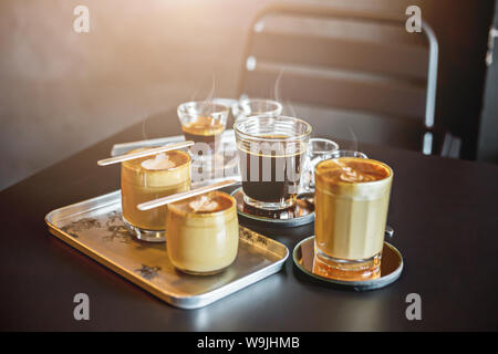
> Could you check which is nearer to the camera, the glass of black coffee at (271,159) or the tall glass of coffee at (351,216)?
tall glass of coffee
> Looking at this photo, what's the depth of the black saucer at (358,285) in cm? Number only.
80.2
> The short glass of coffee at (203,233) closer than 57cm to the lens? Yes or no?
no
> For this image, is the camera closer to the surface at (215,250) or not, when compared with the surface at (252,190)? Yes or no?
yes
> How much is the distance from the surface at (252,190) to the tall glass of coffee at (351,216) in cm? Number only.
17.7
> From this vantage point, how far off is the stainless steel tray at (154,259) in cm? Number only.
84.1
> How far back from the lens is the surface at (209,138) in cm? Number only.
112.4
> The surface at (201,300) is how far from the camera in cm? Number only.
77.2
